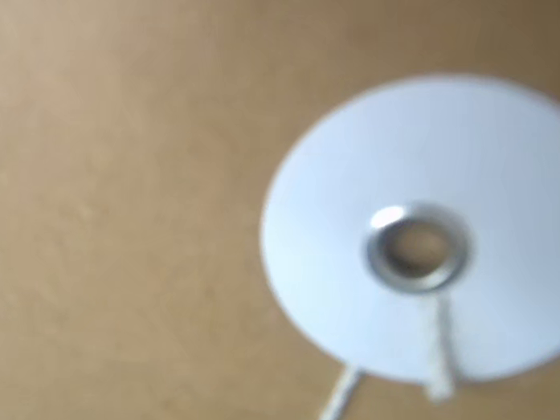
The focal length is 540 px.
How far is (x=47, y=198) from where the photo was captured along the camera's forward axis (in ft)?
0.187

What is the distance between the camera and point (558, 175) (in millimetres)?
44

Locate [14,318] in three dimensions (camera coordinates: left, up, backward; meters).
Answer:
(0.039, -0.015, -0.073)

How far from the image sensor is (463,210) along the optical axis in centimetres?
4.6

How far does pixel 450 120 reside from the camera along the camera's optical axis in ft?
0.145

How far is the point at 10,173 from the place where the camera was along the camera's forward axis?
0.186ft

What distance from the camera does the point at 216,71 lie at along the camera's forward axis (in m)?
0.046

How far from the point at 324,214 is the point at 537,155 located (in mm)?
16

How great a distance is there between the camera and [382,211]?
0.156 ft

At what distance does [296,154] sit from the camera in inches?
1.89

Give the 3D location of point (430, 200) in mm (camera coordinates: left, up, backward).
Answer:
(-11, 0, -46)

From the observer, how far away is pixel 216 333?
6.2cm

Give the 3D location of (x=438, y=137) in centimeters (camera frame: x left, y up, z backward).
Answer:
(-1.1, 0.5, -4.5)

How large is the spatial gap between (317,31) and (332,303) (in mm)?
23

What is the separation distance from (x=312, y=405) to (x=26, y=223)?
1.58 inches

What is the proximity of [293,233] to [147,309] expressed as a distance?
23mm
